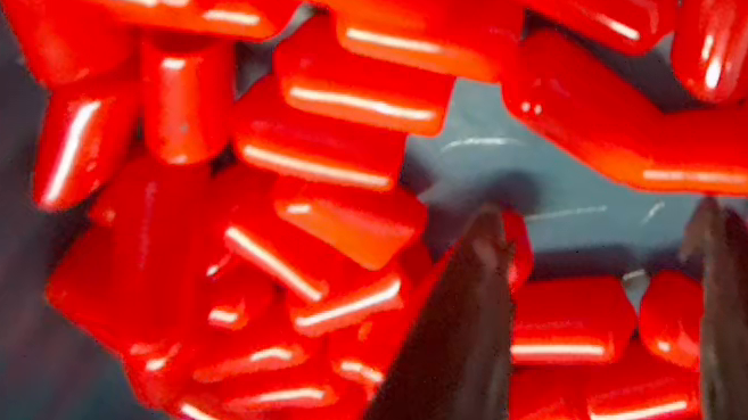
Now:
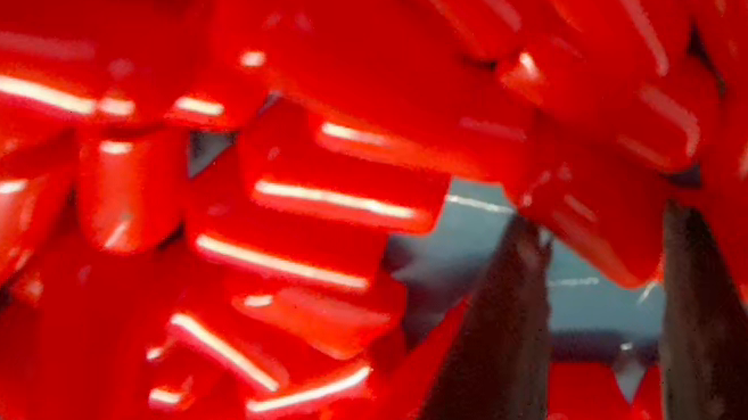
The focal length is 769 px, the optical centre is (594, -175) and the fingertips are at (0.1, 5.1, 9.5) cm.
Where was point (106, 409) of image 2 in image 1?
[173, 331]
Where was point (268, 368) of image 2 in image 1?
[310, 278]
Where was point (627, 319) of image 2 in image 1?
[634, 234]
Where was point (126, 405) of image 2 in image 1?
[190, 326]
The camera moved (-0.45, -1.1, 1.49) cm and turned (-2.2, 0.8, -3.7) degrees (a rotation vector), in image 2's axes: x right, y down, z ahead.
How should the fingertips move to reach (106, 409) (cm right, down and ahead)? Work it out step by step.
Match in image 1: (173, 331)
Lens distortion: small
Without the rotation = (173, 331) rotated by (2.2, -0.8, 3.7) degrees = (139, 266)
Shift in y = 266 - 409 = -143 px
Pixels from centre = 266 - (-175) = 441 px
Depth = (focal length * move down - pixels from centre * move ahead) / shift = (769 * (-1.1) - 441 * 1.49) / (-143) = (-845.9 - 657.09) / (-143) = -1502.99 / (-143) = 10.5 cm
Right of the camera ~ -6.7 cm
Down from the camera ~ 7.5 cm
Offset = (right, down, depth) - fingertips = (-6.7, 7.5, 10.5) - (0.1, 5.1, 9.5) = (-6.8, 2.4, 1.0) cm
Is that point where the fingertips would close? no
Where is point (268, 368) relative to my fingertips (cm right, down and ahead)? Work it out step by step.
Match in image 1: (310, 278)
Lens distortion: small
Without the rotation = (310, 278) rotated by (2.2, -0.8, 3.7) degrees = (277, 222)
Shift in y = 222 - 368 = -146 px
Pixels from centre = 222 - (-175) = 397 px
Depth = (focal length * move down - pixels from centre * move ahead) / shift = (769 * (-1.1) - 397 * 1.49) / (-146) = (-845.9 - 591.53) / (-146) = -1437.43 / (-146) = 9.8 cm
Right of the camera ~ -4.2 cm
Down from the camera ~ 6.5 cm
Offset = (right, down, depth) - fingertips = (-4.2, 6.5, 9.8) - (0.1, 5.1, 9.5) = (-4.3, 1.4, 0.3) cm
Is that point where the fingertips would close? maybe
